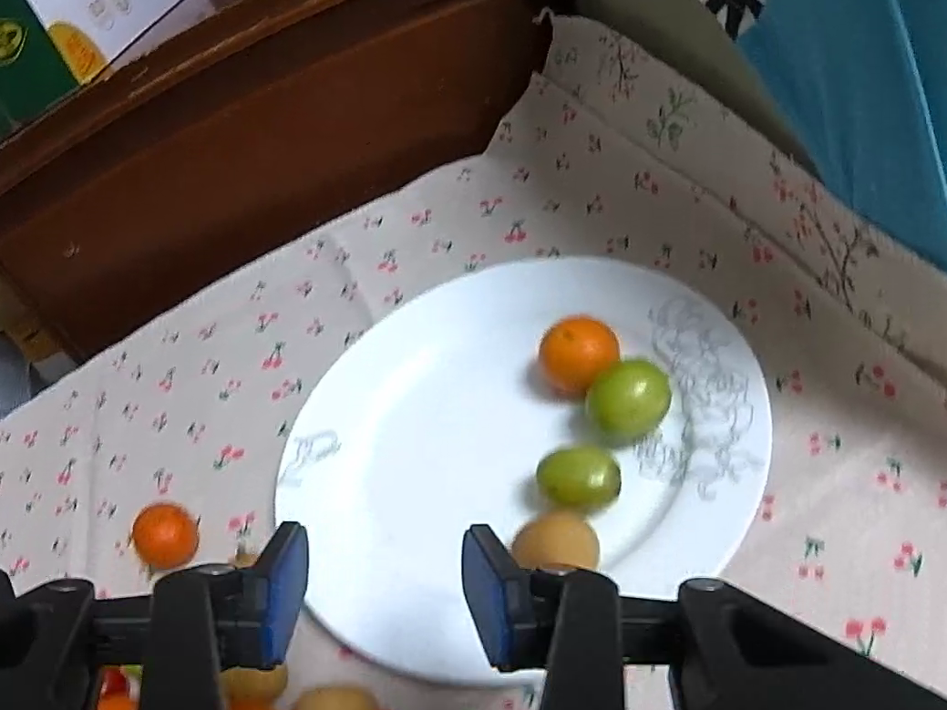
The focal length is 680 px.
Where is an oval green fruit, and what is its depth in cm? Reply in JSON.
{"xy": [578, 476], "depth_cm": 22.9}
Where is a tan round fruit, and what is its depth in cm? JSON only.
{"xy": [558, 538], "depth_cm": 21.2}
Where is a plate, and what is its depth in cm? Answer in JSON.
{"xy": [426, 430], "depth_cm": 29.9}
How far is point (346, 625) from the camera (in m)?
0.24
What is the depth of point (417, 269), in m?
0.39
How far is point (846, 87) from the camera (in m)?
0.16
